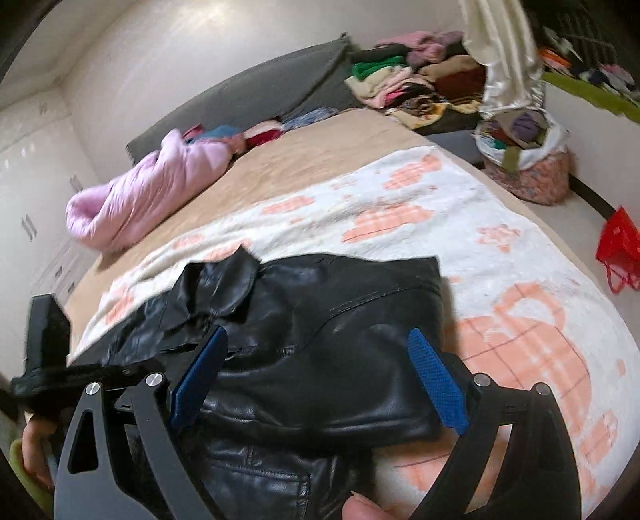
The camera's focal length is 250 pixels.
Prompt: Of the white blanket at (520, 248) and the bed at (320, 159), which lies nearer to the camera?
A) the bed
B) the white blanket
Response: B) the white blanket

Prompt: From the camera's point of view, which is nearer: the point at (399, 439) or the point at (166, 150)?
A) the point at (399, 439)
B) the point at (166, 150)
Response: A) the point at (399, 439)

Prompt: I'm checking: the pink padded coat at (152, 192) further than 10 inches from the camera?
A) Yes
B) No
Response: A) Yes

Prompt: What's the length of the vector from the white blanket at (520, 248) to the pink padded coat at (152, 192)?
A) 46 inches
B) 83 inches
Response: A) 46 inches

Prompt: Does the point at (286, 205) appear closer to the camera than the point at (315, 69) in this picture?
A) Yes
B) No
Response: A) Yes

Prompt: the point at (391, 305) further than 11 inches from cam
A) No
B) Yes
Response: A) No

